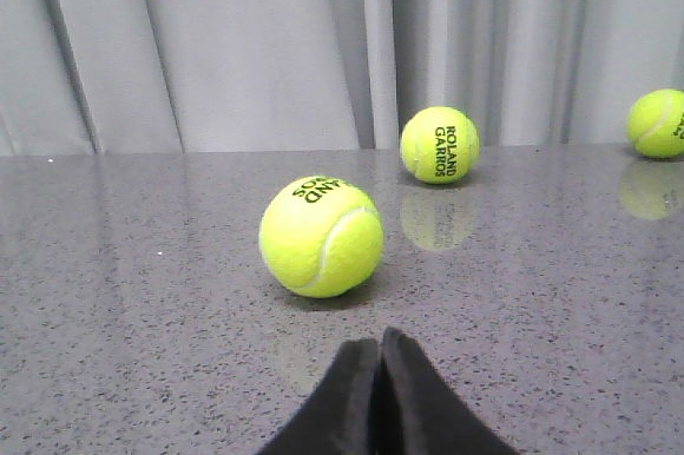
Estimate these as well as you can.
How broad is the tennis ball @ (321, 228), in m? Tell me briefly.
The span of the tennis ball @ (321, 228) from edge to edge is 0.066 m.
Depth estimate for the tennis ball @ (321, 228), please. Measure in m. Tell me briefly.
In camera coordinates, the tennis ball @ (321, 228) has a depth of 0.295 m.
